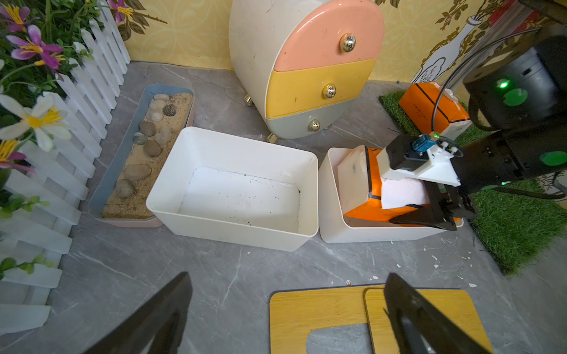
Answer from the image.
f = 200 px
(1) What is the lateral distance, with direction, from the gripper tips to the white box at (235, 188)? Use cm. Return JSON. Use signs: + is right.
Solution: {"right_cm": -9.2}
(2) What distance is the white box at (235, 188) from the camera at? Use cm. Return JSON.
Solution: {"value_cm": 36.5}
